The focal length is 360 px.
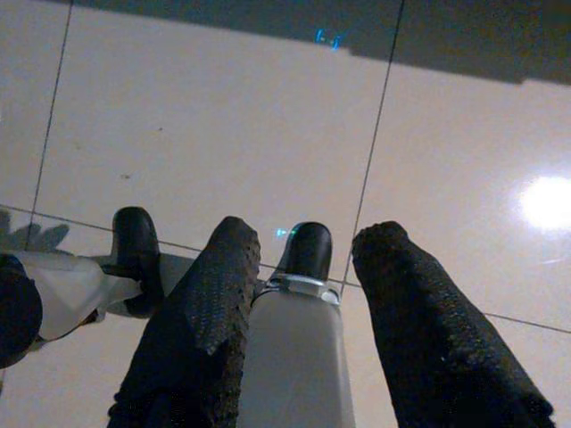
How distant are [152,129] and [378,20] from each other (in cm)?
42.5

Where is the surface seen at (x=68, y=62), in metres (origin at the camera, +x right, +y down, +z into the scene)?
(-0.392, -0.262, 0.634)

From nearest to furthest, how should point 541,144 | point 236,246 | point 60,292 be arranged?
point 236,246 → point 60,292 → point 541,144

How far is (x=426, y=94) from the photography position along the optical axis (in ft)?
1.896

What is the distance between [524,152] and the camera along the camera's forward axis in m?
0.567

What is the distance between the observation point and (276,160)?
599mm

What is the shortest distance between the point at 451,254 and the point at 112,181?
0.595 metres

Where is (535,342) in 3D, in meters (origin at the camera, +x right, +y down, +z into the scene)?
(0.402, 0.217, 0.573)

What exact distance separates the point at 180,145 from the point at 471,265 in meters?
0.526

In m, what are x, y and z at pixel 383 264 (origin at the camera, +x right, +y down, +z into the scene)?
(0.023, 0.013, 0.085)

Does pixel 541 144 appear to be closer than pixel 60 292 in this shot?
No

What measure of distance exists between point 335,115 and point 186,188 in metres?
0.282

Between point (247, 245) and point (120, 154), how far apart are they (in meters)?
0.619

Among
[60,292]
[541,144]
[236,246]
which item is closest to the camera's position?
[236,246]

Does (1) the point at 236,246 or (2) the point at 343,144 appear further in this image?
(2) the point at 343,144

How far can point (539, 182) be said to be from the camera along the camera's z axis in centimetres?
56.5

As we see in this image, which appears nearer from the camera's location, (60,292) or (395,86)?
(60,292)

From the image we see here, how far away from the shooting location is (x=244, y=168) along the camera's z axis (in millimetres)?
604

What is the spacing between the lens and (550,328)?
56.9 cm

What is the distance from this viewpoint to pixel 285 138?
0.598 m

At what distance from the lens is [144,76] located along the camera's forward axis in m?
0.621

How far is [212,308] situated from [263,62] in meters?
0.600

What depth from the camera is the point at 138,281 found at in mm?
593
